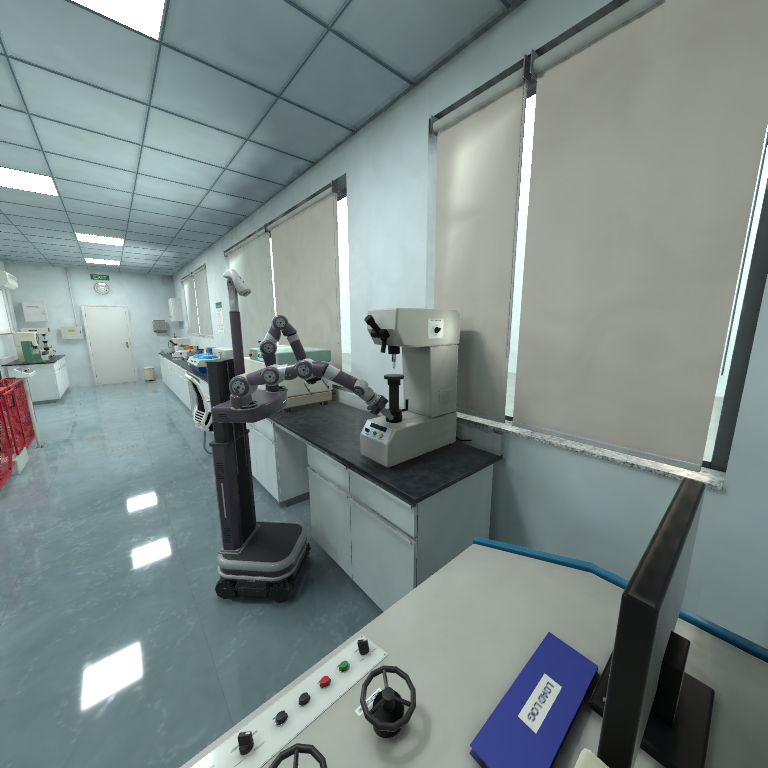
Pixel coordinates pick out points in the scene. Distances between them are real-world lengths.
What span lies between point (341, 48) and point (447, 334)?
60.90 inches

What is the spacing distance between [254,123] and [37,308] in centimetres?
875.6

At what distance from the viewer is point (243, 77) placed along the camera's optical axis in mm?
1805

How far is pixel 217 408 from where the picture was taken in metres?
1.551

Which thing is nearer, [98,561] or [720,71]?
[720,71]

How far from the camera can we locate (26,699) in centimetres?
132.4

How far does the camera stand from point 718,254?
3.487ft

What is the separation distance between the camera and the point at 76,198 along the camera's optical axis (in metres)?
3.508

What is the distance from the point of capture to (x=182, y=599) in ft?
5.908

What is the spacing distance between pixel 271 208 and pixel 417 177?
90.39 inches

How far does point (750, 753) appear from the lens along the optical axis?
48.9 centimetres

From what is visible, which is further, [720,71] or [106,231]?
[106,231]

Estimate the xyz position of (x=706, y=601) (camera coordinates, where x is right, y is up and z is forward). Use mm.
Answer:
(1189, -802, 1173)

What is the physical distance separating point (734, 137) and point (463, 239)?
3.372 feet

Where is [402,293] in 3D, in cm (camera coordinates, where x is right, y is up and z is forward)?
(12.6, 61.7, 216.8)

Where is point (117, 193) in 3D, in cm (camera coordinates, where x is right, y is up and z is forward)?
(-283.3, 202.5, 338.2)

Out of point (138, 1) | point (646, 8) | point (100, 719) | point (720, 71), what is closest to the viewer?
point (720, 71)

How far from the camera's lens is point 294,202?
3149 mm

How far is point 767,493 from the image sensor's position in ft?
3.368

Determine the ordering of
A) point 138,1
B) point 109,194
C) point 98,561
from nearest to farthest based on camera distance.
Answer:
point 138,1 → point 98,561 → point 109,194

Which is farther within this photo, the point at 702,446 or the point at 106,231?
the point at 106,231

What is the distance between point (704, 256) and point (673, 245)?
10.0 cm

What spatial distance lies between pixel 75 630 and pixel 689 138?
3388mm
